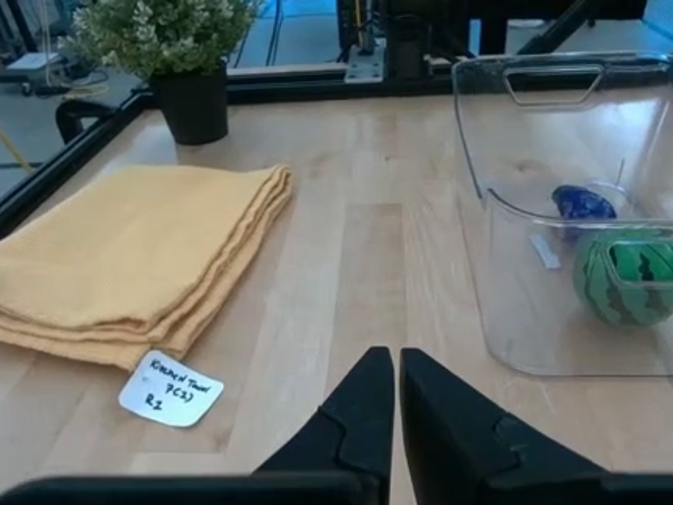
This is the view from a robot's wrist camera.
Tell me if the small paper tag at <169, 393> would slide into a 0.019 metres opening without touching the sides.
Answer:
No
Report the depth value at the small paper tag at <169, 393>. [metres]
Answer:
0.286
